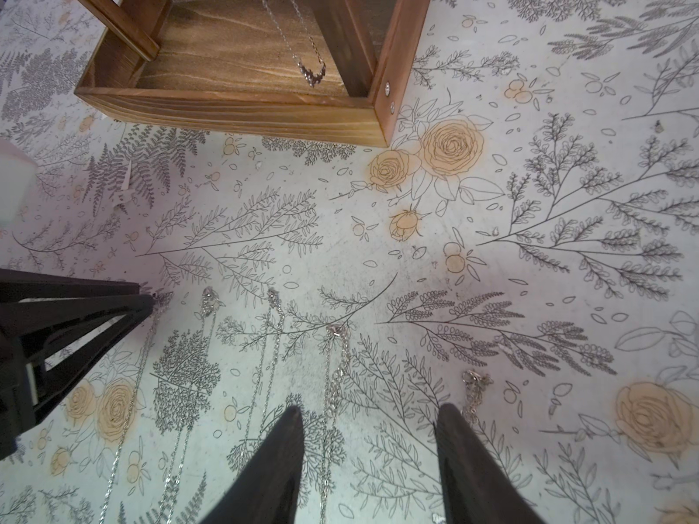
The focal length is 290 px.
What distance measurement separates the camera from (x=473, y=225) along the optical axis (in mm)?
158

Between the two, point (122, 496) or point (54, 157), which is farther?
point (54, 157)

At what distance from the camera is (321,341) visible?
173 millimetres

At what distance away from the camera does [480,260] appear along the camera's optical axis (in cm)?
15.3

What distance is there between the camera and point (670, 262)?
12.4 centimetres

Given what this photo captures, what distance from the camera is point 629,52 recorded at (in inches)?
5.96

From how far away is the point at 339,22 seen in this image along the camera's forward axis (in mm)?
140

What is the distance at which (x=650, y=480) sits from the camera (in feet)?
0.36

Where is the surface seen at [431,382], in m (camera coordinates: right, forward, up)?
(0.042, 0.148, -0.057)

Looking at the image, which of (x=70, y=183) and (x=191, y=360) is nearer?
(x=191, y=360)

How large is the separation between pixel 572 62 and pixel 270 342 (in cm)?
23.8

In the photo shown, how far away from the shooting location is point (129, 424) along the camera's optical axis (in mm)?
206

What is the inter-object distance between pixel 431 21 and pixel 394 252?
15.9 cm

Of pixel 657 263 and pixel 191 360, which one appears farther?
pixel 191 360

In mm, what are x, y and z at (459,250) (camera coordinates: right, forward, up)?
(61, 158, 6)

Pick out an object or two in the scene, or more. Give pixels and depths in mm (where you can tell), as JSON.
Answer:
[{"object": "necklace", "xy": [311, 76]}, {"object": "stand", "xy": [248, 111], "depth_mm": 201}]

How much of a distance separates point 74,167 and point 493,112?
376 millimetres

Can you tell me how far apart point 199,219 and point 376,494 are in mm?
205
